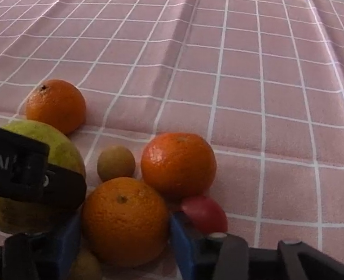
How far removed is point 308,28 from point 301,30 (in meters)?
0.012

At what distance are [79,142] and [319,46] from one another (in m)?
0.265

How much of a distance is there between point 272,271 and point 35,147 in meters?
0.079

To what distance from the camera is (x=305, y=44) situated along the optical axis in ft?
1.077

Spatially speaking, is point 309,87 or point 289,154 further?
point 309,87

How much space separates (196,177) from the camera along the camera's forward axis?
6.87 inches

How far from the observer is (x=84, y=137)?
0.763ft

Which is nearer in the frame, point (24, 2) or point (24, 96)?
point (24, 96)

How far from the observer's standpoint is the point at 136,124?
240 millimetres

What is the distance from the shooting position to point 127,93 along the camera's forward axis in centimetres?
26.7

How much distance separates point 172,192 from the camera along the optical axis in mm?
175

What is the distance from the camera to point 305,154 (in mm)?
222

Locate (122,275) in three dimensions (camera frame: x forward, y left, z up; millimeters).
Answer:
(164, 24, -70)

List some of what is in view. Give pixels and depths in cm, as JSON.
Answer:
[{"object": "pink checked cloth", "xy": [266, 106], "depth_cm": 25.7}, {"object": "red fruit", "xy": [206, 212], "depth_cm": 16.6}, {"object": "small brown round fruit", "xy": [115, 163], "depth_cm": 19.7}]

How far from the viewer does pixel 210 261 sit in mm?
93

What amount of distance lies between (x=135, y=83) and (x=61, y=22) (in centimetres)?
16.5

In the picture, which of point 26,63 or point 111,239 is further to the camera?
point 26,63

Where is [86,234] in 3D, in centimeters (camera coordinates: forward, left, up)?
(12.9, 3.4, -3.9)
